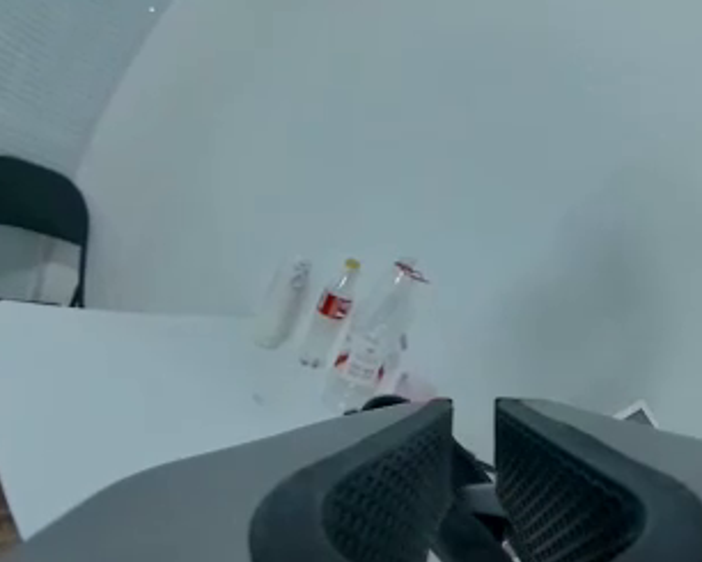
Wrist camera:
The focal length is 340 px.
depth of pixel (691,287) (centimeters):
40.7
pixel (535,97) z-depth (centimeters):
58.3
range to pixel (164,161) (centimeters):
124.3
